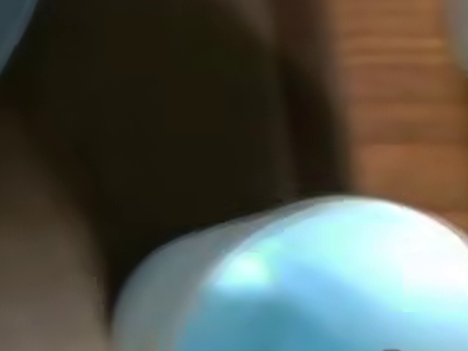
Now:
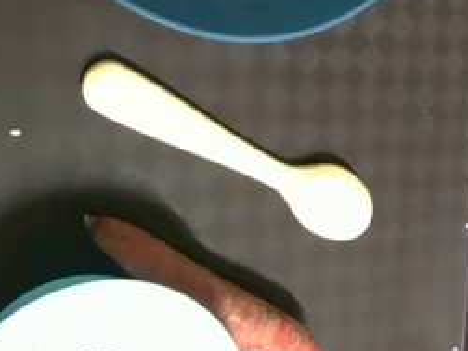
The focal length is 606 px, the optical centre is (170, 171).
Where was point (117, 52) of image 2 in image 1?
out of view
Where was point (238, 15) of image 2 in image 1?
out of view
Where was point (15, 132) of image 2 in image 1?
out of view
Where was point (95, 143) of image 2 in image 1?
out of view
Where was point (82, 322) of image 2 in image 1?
out of view
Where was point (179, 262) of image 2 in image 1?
out of view
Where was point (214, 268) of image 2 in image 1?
out of view
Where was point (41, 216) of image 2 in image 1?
out of view
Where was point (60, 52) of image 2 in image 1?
out of view
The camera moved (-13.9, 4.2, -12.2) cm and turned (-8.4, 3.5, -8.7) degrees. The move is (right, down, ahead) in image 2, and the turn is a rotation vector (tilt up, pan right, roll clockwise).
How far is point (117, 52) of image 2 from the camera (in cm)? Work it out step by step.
In image 1: out of view, so can't triangulate
Depth by eye ≈ 25.4 cm
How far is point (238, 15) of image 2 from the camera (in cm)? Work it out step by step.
In image 1: out of view, so can't triangulate
Depth by eye ≈ 23.7 cm
